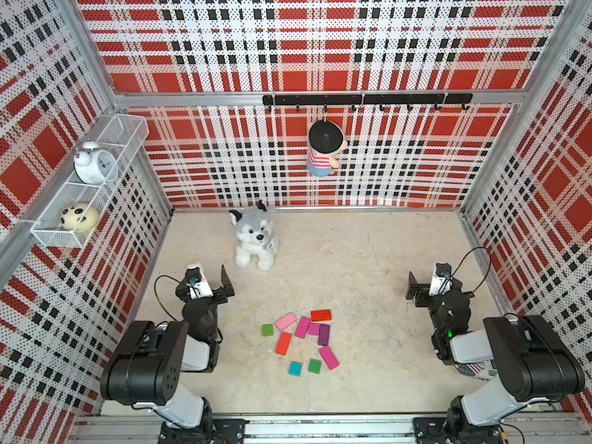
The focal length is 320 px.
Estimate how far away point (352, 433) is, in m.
0.763
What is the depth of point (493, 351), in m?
0.520
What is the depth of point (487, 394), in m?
0.579
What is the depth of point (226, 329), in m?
0.935
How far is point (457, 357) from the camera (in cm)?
67.4
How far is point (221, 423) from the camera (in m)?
0.766
